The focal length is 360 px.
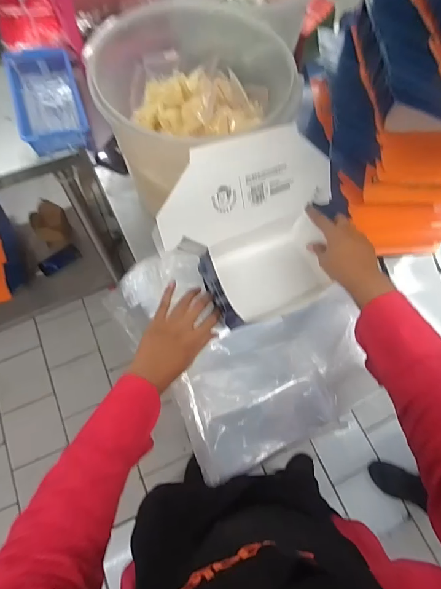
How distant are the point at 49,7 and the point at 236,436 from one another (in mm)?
1036

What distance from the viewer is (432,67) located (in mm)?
398

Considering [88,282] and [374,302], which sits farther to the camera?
[88,282]

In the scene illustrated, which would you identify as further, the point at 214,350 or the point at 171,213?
the point at 214,350

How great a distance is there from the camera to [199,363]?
0.563 metres

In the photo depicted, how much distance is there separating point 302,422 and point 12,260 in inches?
44.26

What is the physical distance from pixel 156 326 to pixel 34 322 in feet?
3.527

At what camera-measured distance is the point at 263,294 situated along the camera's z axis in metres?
0.569

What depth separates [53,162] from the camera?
0.761 meters

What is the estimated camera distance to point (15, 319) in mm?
1341

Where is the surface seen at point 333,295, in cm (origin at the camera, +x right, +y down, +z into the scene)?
(18.5, 0.1, 58.7)

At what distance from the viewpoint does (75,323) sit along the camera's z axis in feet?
4.530

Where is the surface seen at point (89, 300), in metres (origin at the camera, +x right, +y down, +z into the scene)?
(-0.507, 0.025, 1.395)

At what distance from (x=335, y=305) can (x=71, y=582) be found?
1.564ft

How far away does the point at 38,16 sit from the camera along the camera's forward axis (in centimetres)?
81.2

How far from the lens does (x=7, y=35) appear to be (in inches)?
32.38

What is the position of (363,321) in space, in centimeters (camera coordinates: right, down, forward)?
(17.9, 3.4, 45.1)

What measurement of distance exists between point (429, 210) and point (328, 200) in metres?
0.197

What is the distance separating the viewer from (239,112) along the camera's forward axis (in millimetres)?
621

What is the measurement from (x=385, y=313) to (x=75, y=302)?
4.004 feet

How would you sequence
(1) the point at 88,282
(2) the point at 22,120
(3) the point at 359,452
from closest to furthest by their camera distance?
(2) the point at 22,120 → (3) the point at 359,452 → (1) the point at 88,282

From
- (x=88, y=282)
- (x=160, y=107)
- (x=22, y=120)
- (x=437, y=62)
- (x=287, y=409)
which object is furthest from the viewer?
(x=88, y=282)

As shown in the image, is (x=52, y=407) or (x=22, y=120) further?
(x=52, y=407)
